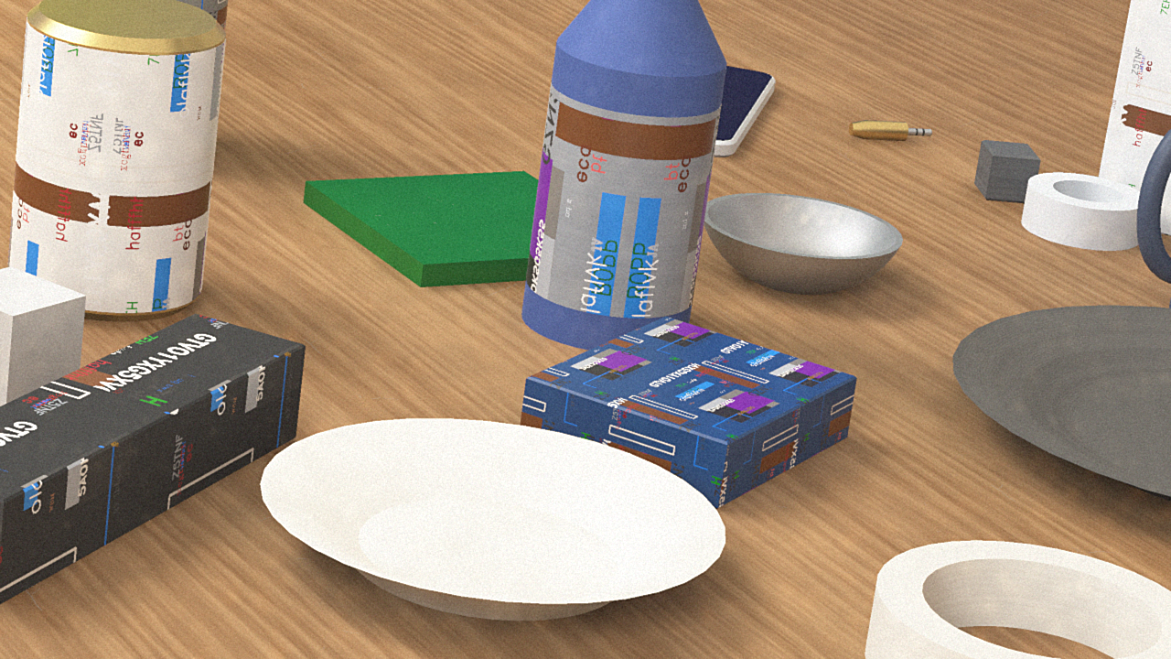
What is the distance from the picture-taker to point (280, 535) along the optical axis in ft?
3.70

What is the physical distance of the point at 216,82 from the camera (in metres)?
1.29

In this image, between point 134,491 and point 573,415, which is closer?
point 134,491

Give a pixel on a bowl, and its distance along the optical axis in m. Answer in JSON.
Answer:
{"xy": [800, 241], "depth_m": 1.476}

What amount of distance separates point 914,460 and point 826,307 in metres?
0.17

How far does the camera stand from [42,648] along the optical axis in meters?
1.02

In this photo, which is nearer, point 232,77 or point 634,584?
point 634,584

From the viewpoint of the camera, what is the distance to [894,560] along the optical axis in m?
1.11

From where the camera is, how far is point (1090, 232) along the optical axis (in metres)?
1.54

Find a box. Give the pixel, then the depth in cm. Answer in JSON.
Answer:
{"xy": [695, 405], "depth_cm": 122.0}

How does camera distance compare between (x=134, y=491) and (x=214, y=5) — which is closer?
(x=134, y=491)

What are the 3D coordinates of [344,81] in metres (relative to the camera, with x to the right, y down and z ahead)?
(-0.115, -0.119, 1.654)

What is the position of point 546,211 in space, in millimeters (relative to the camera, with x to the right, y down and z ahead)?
(-15, -45, 1334)

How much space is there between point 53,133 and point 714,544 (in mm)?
319

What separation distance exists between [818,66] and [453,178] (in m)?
0.36

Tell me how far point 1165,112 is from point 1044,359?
0.834 feet

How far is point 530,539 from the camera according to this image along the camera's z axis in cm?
114.0

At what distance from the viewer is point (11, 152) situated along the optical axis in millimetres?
1480

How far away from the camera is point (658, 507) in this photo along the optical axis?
3.783 ft
